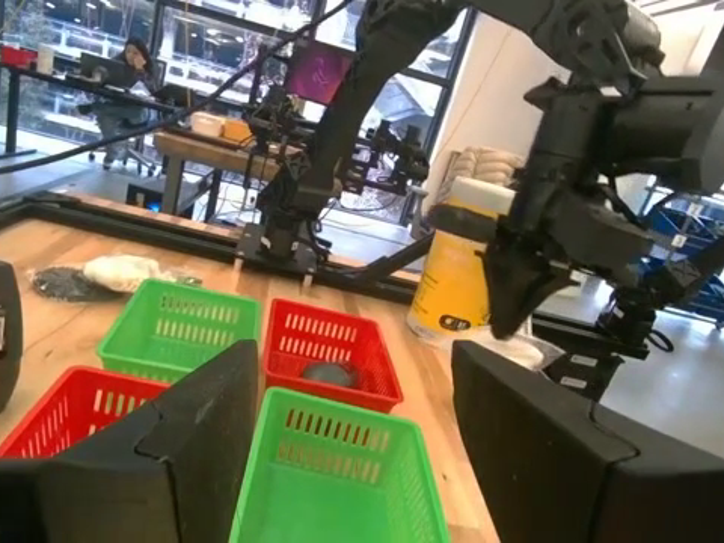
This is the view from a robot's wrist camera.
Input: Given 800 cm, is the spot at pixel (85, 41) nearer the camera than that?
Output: yes
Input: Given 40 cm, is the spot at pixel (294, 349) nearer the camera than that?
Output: no
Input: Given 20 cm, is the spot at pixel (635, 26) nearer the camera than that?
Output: no
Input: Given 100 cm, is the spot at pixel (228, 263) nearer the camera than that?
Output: yes
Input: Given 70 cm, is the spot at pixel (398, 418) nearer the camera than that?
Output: yes
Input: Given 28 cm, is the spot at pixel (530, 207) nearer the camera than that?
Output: no
